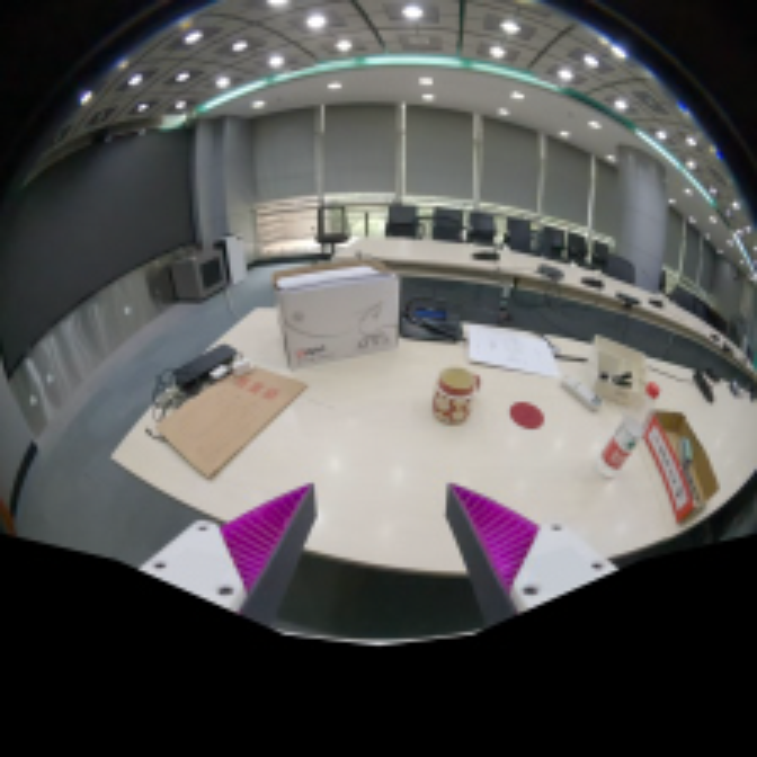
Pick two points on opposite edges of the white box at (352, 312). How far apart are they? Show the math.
Actual span ≈ 30.3 cm
Opposite edges: (283, 322), (397, 306)
Apparent span = √((397 - 283)² + (322 - 306)²) = 115 px
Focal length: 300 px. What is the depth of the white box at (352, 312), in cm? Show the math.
Depth = focal length × actual span / apparent span = 300 × 30.3 / 115 = 79.0 cm
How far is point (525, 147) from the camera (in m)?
3.638
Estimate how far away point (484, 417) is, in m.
0.634
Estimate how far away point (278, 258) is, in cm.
490.2
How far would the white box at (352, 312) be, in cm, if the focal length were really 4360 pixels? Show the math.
Depth = focal length × actual span / apparent span = 4360 × 30.3 / 115 = 1148.8 cm
